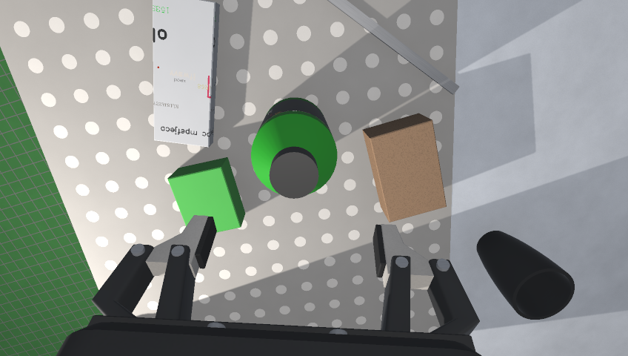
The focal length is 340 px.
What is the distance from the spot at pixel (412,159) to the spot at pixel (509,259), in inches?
5.4

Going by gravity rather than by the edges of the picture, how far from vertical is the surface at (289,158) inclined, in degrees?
90

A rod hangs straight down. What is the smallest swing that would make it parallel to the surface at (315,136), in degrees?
35

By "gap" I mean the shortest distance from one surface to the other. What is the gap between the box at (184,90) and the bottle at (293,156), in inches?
1.8

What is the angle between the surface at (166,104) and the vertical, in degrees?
90

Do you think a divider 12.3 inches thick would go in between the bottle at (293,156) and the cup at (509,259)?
no

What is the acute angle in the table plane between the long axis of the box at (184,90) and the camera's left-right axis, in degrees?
82

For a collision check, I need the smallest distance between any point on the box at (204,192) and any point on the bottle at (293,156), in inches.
1.6

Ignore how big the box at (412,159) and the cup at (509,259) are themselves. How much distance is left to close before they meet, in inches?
3.0

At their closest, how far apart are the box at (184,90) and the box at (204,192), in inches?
0.7

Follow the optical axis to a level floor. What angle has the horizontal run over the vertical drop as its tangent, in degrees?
20

